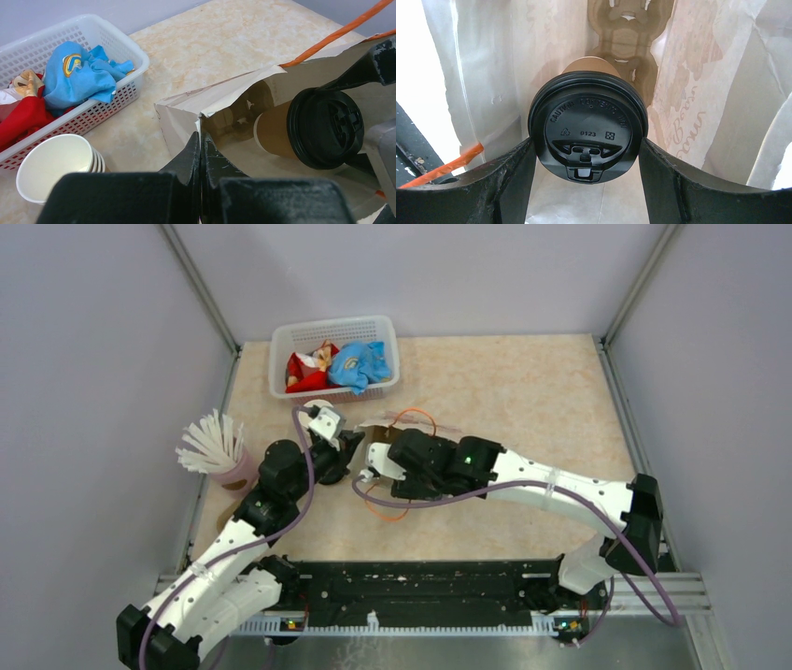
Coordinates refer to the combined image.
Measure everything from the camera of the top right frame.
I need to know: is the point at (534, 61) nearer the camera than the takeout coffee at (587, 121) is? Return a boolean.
false

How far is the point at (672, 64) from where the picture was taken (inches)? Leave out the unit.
8.5

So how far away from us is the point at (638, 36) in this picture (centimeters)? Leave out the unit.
21.6

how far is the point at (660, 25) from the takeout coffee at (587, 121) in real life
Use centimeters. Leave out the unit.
14.3

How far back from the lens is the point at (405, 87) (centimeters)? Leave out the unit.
22.8

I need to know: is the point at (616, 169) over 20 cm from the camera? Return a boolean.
false

